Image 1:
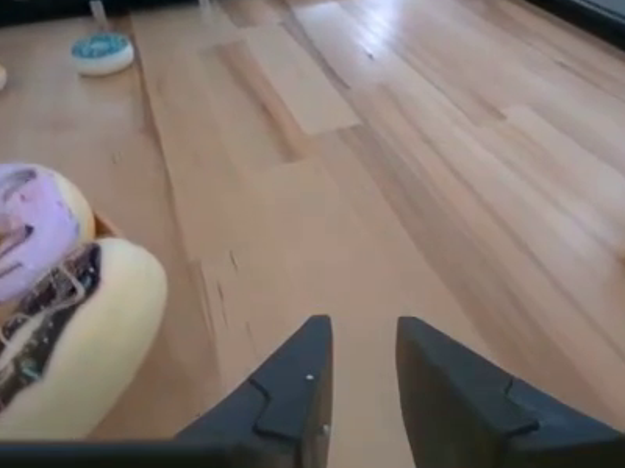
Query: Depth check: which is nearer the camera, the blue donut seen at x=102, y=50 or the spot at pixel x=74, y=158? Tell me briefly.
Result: The spot at pixel x=74, y=158 is in front.
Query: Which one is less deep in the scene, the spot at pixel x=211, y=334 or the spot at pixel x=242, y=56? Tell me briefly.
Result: The closer one is the spot at pixel x=211, y=334.
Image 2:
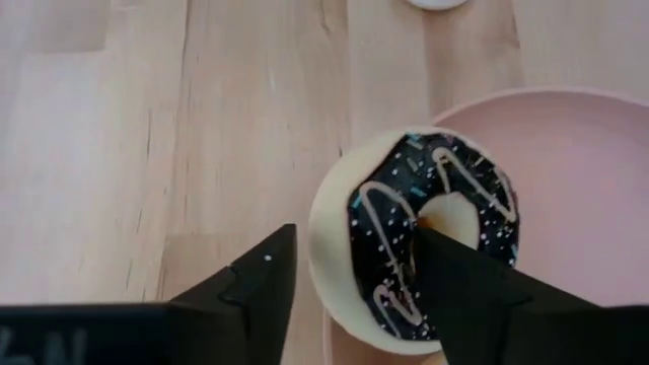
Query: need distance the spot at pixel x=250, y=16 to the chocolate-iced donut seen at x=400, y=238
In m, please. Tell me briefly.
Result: About 0.156 metres, straight-line.
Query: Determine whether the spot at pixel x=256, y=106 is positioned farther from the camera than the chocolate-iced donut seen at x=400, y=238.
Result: yes
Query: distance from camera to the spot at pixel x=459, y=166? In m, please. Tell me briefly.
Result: 0.109 metres or so.
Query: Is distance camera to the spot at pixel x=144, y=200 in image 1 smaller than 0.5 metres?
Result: yes
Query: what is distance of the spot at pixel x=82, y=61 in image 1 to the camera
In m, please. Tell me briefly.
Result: 0.414 metres, roughly.
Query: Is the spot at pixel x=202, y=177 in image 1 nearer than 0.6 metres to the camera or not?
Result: yes
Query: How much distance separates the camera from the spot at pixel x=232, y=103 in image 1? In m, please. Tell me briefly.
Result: Somewhere near 0.382 metres.
